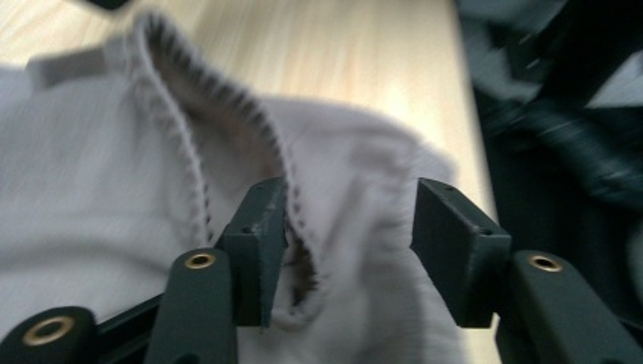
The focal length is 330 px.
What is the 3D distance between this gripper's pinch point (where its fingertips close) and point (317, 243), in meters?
0.040

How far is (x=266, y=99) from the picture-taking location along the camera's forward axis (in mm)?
173

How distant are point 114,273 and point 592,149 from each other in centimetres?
30.4

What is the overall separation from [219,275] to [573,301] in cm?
6.3

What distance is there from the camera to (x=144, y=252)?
5.01 inches

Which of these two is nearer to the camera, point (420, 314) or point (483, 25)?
point (420, 314)

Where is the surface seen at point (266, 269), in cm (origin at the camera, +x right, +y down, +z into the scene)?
(-1.3, 2.0, 7.4)

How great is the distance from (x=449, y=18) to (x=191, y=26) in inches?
6.64

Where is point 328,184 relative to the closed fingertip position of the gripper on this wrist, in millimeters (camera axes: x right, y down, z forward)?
(-2, 6, 45)

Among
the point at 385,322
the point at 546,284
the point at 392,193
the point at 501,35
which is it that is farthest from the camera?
the point at 501,35

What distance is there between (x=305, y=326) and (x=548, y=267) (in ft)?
0.279

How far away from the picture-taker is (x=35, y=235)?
0.128 meters

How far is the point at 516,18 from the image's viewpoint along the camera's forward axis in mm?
1249

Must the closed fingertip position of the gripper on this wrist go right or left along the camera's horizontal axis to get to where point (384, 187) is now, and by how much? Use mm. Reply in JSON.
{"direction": "right", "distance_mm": 24}

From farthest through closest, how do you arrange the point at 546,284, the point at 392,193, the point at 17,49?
1. the point at 17,49
2. the point at 392,193
3. the point at 546,284

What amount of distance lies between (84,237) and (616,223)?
0.303 m

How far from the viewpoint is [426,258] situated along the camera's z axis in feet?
0.295

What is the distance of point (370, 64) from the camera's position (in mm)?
195

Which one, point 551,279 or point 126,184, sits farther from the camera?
point 126,184

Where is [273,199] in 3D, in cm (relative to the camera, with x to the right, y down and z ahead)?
(-1.3, 0.5, 8.7)

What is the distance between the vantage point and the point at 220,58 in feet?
0.620

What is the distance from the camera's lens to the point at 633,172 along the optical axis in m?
0.222

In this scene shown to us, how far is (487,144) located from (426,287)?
202mm

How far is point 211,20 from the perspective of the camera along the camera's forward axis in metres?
0.205

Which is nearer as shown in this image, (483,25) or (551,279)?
(551,279)

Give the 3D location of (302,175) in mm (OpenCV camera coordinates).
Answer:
(-9, -3, 154)

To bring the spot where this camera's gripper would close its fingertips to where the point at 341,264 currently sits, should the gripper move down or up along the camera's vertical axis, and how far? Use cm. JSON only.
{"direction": "down", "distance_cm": 3.8}
